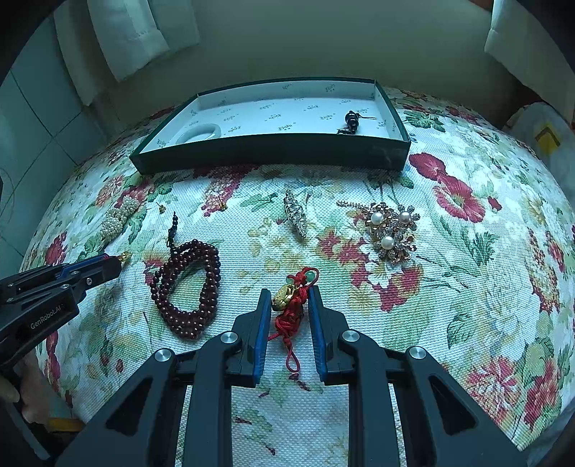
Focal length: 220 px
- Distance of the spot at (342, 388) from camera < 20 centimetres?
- Yes.
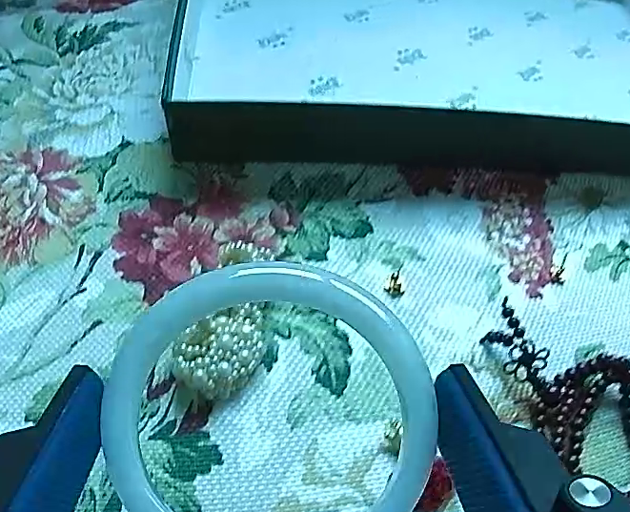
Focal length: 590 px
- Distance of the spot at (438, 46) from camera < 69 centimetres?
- Yes.
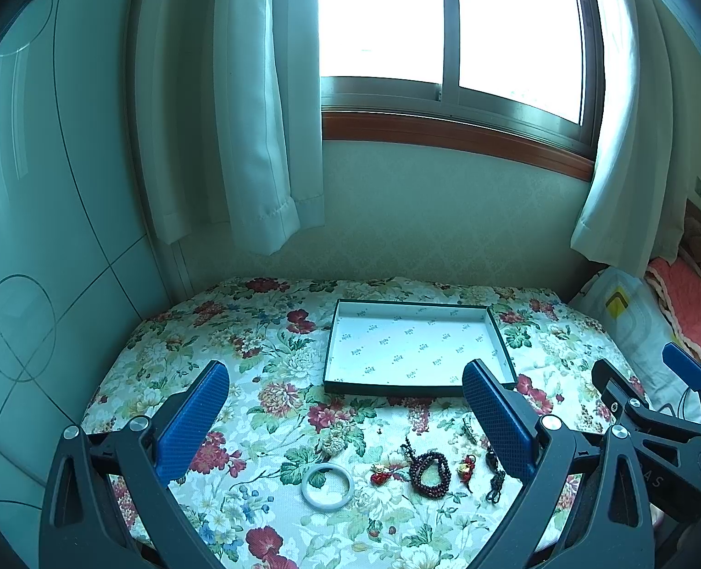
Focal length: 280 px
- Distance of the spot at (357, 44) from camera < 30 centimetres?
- No.
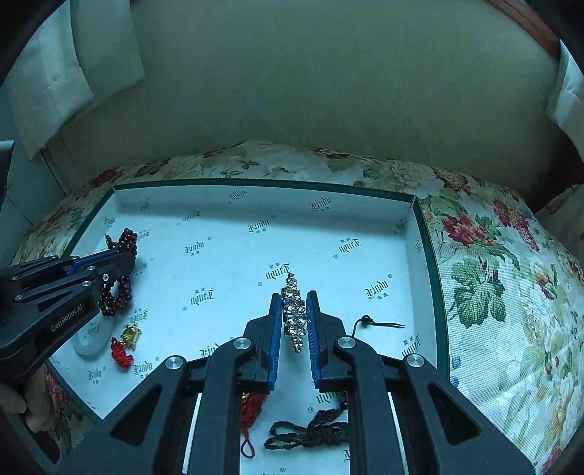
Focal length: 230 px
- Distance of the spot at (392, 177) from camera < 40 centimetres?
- Yes.
